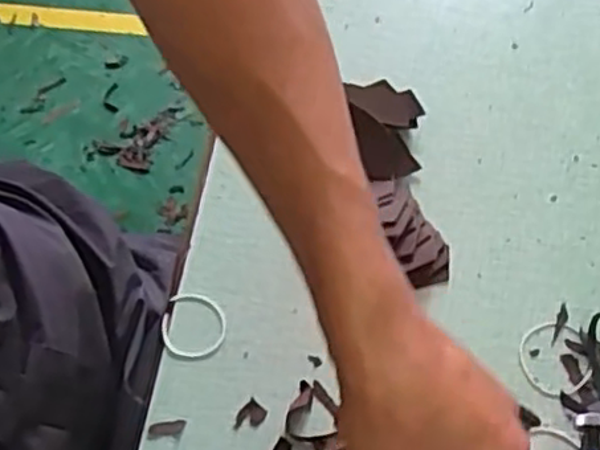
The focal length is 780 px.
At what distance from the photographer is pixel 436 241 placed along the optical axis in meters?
0.564

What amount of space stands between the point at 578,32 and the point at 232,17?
0.427 m

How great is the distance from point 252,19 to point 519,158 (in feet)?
1.123

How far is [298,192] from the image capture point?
0.310 meters

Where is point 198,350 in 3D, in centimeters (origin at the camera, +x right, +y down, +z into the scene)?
(-6.7, 8.4, 55.4)

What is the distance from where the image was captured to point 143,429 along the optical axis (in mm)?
535

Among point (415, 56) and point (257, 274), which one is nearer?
point (257, 274)

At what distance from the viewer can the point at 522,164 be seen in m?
0.588

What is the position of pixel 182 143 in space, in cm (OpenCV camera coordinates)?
(-21.7, -15.5, 153.0)

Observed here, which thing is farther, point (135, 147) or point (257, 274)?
point (135, 147)

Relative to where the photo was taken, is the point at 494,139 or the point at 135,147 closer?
the point at 494,139

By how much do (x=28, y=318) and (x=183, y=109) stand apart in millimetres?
1119

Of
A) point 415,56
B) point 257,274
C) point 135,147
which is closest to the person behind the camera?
point 257,274

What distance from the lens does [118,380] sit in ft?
1.805

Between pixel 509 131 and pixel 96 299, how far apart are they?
0.325 metres

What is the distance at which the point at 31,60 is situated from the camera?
166.6 centimetres

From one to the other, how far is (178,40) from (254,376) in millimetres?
278

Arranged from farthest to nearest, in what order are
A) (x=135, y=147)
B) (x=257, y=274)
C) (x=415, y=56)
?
(x=135, y=147) > (x=415, y=56) > (x=257, y=274)

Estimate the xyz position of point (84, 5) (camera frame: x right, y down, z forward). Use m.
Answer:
(-0.447, -0.465, 1.733)

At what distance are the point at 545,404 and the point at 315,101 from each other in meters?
0.311

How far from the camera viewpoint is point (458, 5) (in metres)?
0.652

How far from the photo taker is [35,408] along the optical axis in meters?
0.464

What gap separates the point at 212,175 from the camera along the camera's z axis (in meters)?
0.606
